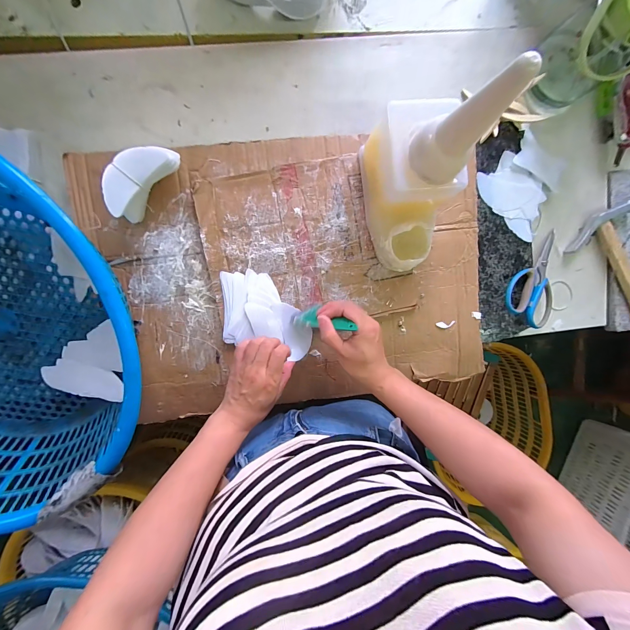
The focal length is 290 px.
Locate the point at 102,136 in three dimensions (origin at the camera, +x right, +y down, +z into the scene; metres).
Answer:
(-0.345, -0.289, 0.462)

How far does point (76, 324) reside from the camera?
1.459 feet

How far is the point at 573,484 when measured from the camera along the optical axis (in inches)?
49.78

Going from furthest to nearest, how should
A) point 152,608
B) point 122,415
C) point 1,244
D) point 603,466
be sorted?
point 603,466 > point 1,244 > point 122,415 > point 152,608

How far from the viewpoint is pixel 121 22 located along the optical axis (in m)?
0.46

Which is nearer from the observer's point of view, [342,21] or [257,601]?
[257,601]

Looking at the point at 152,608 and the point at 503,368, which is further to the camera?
the point at 503,368

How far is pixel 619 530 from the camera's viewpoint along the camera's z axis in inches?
41.25

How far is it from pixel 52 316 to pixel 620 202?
3.264 ft

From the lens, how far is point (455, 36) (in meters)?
0.49

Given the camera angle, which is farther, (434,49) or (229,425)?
(434,49)

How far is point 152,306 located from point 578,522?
1.911 feet

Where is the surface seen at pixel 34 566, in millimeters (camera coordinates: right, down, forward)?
(-682, 613, 696)

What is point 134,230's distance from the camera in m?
0.45

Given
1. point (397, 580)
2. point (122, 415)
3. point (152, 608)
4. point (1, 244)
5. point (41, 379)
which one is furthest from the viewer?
point (41, 379)

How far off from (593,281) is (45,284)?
3.105 ft

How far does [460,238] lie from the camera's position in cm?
50.0

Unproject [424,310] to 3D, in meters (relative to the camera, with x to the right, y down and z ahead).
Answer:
(0.193, -0.007, 0.503)

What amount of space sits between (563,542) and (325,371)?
1.105ft

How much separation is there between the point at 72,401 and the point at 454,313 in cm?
67.1

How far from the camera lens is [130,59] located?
1.471 ft

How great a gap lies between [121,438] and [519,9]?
930 millimetres

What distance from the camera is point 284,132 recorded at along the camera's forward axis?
0.48 meters
